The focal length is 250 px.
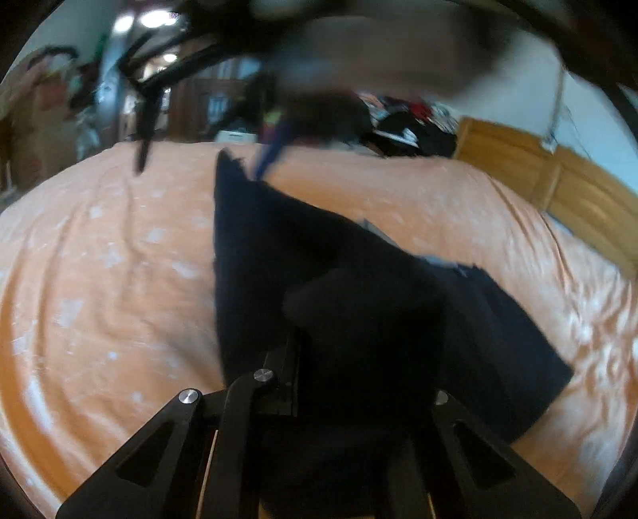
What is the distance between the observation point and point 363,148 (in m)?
1.38

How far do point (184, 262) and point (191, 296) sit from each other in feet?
0.18

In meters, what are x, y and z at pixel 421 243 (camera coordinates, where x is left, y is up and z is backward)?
(-0.206, 0.042, -0.451)

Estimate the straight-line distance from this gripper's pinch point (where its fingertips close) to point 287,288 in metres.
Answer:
0.03

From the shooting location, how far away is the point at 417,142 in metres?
1.23

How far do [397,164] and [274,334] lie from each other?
1.12 metres

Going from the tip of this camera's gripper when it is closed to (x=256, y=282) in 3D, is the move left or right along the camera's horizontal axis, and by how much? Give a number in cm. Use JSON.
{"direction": "left", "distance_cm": 3.6}

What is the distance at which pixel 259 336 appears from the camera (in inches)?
4.88

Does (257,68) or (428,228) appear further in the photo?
(257,68)

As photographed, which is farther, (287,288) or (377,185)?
(377,185)

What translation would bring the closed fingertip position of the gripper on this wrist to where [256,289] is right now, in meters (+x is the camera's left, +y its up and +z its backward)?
(0.035, 0.021, -0.009)

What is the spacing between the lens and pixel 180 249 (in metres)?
0.26

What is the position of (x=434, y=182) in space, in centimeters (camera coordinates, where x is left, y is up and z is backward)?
(-45.0, 31.6, -83.1)

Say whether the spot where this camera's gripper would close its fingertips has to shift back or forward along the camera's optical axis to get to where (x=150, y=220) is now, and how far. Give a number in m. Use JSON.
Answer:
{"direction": "forward", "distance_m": 0.163}

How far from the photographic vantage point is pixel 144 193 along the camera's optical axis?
36.0cm

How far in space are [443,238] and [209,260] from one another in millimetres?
466

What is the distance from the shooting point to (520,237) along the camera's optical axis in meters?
0.57

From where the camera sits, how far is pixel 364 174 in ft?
2.57

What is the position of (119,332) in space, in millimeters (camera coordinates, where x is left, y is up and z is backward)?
(160, -55, -146)

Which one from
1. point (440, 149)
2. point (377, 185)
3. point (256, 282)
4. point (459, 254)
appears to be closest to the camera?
point (256, 282)

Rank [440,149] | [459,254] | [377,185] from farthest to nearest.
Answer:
1. [440,149]
2. [377,185]
3. [459,254]

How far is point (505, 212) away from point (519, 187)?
1.480 feet

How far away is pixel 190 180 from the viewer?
1.487ft

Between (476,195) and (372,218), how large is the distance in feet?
1.96

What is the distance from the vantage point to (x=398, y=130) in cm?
126.9

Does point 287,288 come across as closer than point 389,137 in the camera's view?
Yes

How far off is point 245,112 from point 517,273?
151.2 cm
